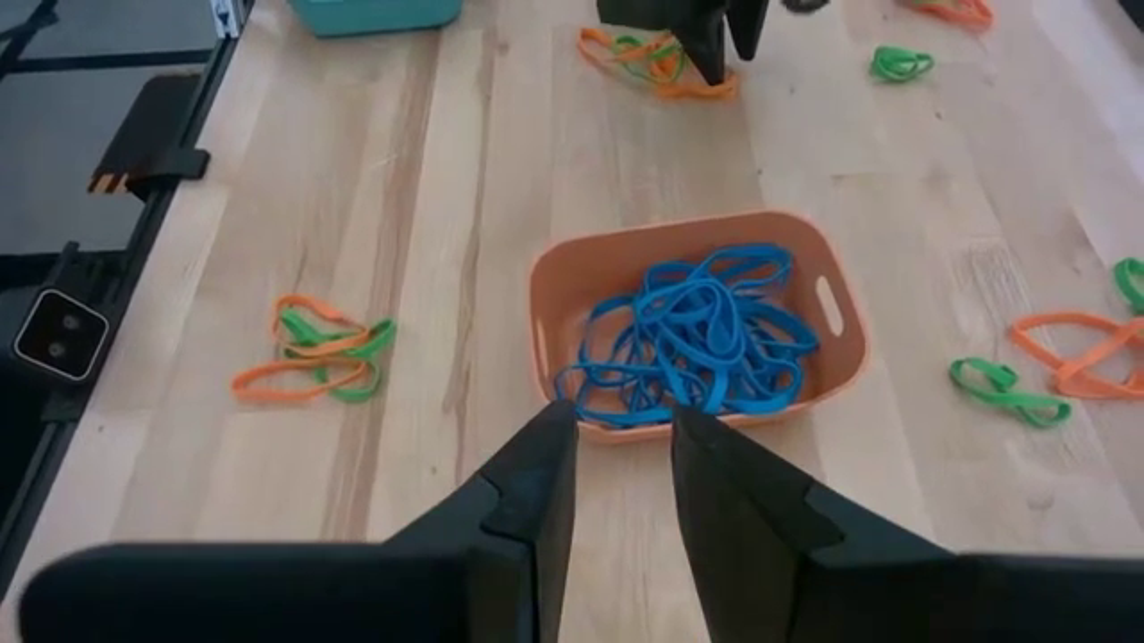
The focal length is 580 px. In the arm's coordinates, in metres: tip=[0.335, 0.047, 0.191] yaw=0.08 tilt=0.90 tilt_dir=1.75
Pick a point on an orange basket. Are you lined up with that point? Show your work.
Orange basket: pixel (590, 268)
Where the gripper would land if it went straight down: (647, 571)
Error right in the picture ≈ -0.022 m
Error up in the picture ≈ 0.149 m
Picture right, in the arm's axes = (cos(yaw), sin(yaw)) = (cos(0.08), sin(0.08)) = (0.997, 0.080)
Picture up, in the arm's axes = (-sin(yaw), cos(yaw)) = (-0.080, 0.997)
Move = error right × picture right + error up × picture up = -0.022 × (0.997, 0.080) + 0.149 × (-0.080, 0.997) = (-0.034, 0.147) m
Target = tip + move = (0.335, 0.047) + (-0.034, 0.147) = (0.301, 0.194) m
Length of the move = √((-0.034)² + 0.147²) = 0.151 m
Lined up (within 0.02 m)? 0.151 ≥ 0.02, so no
